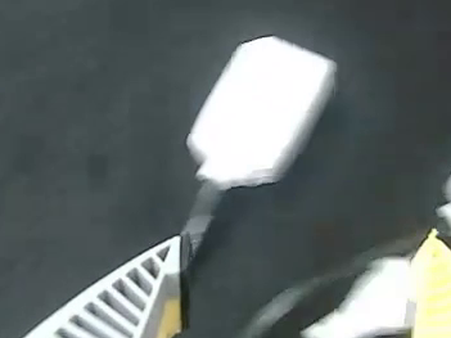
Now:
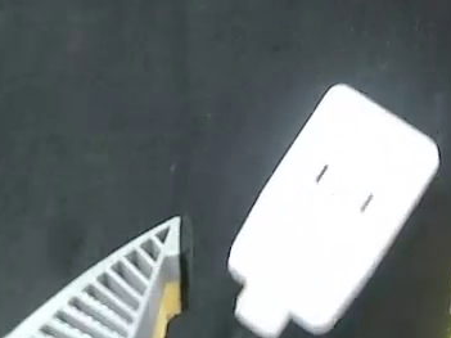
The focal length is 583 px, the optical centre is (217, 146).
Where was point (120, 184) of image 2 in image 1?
[129, 112]
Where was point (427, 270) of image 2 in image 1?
[342, 148]
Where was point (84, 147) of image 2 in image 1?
[105, 92]
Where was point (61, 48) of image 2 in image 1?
[90, 35]
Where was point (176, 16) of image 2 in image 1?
[165, 11]
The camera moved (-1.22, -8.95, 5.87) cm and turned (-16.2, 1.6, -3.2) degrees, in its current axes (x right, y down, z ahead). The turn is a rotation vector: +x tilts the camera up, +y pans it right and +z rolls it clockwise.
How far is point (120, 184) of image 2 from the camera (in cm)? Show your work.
Same point in image 1: (129, 112)
Lens distortion: small
Without the rotation = (129, 112) rotated by (16.2, -1.6, 3.2) degrees = (113, -67)
Disparity in y = -67 - 184 = -251 px
Pixels from centre = -67 - 146 = -213 px
Depth = (focal length * move down - pixels from centre * move ahead) / disparity = (583 * (-8.95) - (-213) * 5.87) / (-251) = (-5217.85 - (-1250.31)) / (-251) = -3967.54 / (-251) = 15.8 cm
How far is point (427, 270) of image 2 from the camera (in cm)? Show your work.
Same point in image 1: (342, 148)
Lens distortion: small
Without the rotation = (342, 148) rotated by (16.2, -1.6, 3.2) degrees = (334, -14)
Disparity in y = -14 - 270 = -284 px
Pixels from centre = -14 - 146 = -160 px
Depth = (focal length * move down - pixels from centre * move ahead) / disparity = (583 * (-8.95) - (-160) * 5.87) / (-284) = (-5217.85 - (-939.2)) / (-284) = -4278.65 / (-284) = 15.1 cm
